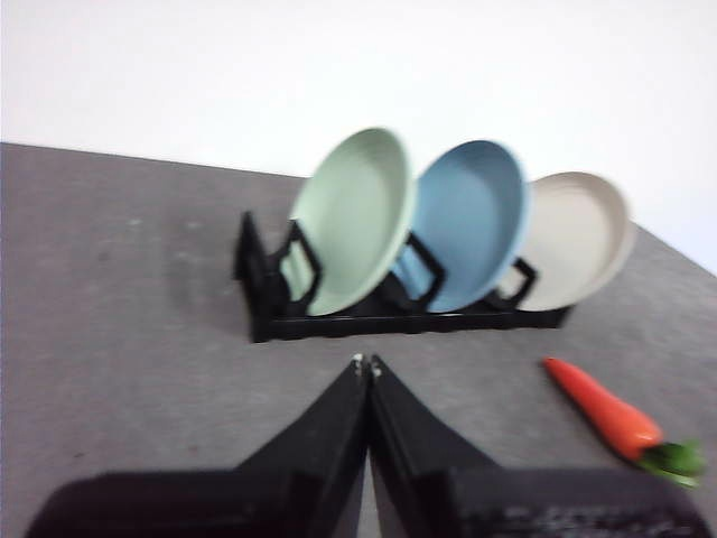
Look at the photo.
To place the carrot at the rack at x=387, y=311, the robot would have to move it horizontally to the left in the image.
Vertical direction in the photo, the carrot to the rack at x=387, y=311: up.
